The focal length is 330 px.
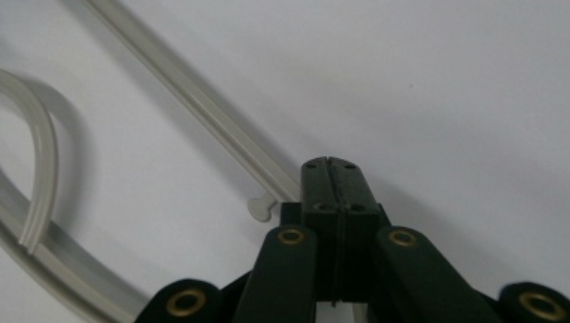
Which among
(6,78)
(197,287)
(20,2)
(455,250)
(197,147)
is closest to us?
(197,287)

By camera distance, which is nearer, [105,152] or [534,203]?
[534,203]

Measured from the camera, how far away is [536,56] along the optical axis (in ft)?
0.51

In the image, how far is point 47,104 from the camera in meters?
0.17

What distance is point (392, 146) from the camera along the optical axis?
5.77 inches

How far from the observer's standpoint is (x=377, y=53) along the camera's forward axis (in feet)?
0.54

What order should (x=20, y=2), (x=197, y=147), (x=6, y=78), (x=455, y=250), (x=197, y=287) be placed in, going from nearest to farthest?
1. (x=197, y=287)
2. (x=455, y=250)
3. (x=197, y=147)
4. (x=6, y=78)
5. (x=20, y=2)

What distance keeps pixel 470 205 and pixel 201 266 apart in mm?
115

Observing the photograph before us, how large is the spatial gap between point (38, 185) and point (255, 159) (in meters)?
0.10

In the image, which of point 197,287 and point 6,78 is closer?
point 197,287

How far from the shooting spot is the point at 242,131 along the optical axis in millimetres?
155

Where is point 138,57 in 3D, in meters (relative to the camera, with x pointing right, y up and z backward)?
(-0.078, 0.056, -0.176)

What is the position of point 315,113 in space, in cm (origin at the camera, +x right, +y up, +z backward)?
(1.5, 2.3, -15.6)

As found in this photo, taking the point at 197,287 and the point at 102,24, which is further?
the point at 102,24

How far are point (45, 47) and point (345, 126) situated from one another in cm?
17.3

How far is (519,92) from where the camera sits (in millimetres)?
151

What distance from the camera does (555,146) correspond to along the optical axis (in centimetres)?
13.9

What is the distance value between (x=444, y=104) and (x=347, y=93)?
46 mm

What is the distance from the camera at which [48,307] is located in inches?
5.29

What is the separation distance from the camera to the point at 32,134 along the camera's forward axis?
0.16 metres

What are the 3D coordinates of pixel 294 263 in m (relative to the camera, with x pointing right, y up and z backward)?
(0.002, -0.020, -0.063)

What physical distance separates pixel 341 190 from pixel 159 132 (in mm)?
106

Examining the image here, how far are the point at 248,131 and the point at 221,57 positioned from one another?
0.152 feet
